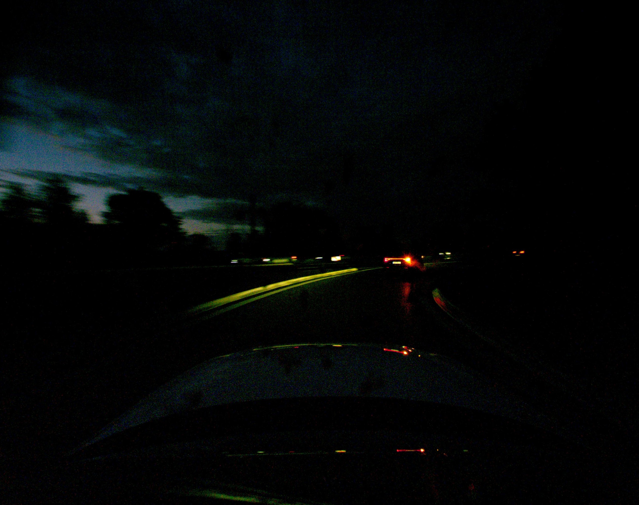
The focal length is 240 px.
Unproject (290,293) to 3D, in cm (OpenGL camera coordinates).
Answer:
(-124, -156, -887)

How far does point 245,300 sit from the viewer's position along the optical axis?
25.1 ft

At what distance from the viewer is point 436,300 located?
7605 mm

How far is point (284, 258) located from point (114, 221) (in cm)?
2680

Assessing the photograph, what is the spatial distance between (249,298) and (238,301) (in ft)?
1.47

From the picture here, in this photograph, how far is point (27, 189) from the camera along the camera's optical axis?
3233 cm

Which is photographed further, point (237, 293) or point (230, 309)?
point (237, 293)

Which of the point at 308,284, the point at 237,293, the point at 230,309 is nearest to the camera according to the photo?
the point at 230,309

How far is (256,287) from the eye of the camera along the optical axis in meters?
9.46

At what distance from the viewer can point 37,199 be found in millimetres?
32218

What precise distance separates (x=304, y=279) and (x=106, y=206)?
127 ft

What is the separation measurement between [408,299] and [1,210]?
47.4 metres

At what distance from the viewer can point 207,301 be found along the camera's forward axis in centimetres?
665

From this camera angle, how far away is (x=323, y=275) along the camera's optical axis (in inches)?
581

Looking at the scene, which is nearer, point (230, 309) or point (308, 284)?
point (230, 309)

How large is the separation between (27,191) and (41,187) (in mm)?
1882

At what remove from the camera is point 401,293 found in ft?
29.2

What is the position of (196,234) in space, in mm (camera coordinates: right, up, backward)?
(-26211, 3304, -49101)

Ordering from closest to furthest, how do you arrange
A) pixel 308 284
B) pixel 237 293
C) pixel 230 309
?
pixel 230 309, pixel 237 293, pixel 308 284

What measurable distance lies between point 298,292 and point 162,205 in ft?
130

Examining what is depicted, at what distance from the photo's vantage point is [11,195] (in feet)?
101

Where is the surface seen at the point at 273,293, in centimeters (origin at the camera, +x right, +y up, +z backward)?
(-190, -156, -894)
